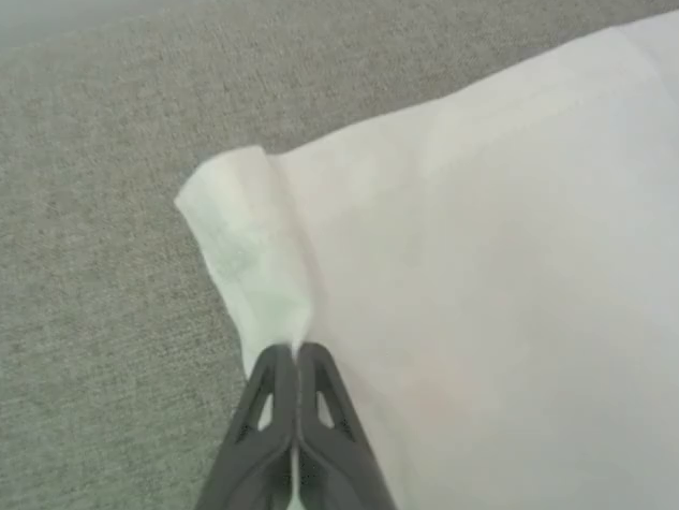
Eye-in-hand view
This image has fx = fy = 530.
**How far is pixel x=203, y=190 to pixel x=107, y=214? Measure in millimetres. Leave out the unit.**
28

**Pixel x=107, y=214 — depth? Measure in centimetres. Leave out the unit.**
14.0

